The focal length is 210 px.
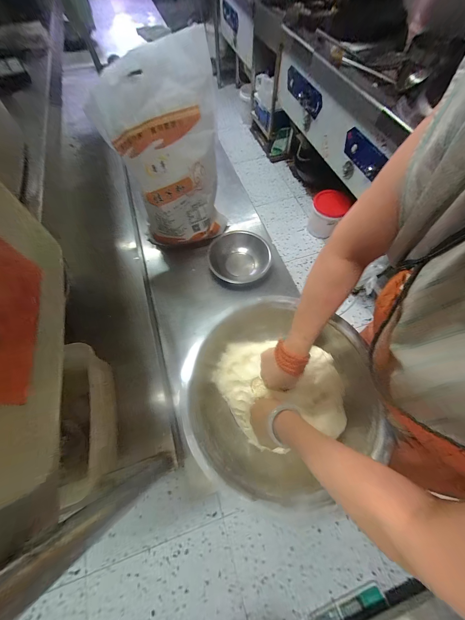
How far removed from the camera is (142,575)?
0.904 metres

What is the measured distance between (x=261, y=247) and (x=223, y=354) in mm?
343

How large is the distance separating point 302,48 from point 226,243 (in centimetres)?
147.1

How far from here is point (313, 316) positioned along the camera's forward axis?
357 mm

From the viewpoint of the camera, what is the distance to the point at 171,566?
91.8 cm

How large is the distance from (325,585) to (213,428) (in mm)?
1093

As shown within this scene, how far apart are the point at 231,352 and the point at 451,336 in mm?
384

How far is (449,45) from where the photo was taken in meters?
0.925

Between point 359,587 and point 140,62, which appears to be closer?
point 140,62

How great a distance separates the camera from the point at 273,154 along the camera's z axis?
2.083 metres

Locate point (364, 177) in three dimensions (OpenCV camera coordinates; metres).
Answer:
(0.688, -0.689, 1.109)

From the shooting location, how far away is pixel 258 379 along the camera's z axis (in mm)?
477

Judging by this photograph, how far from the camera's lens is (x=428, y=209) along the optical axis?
0.189 metres

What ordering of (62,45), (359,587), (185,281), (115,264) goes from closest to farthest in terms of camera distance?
1. (185,281)
2. (115,264)
3. (359,587)
4. (62,45)

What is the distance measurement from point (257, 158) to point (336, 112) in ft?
3.643

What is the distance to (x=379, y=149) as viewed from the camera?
39.90 inches

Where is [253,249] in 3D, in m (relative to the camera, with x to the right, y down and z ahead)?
(0.063, -0.183, 0.645)

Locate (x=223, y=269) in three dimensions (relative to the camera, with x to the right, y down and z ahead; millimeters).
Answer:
(-28, -123, 646)

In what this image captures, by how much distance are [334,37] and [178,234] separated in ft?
5.240

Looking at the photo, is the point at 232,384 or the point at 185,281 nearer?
the point at 232,384

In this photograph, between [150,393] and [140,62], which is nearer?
[140,62]

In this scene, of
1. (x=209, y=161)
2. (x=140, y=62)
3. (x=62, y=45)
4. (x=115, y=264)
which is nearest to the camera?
(x=140, y=62)

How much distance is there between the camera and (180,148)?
48.5 cm
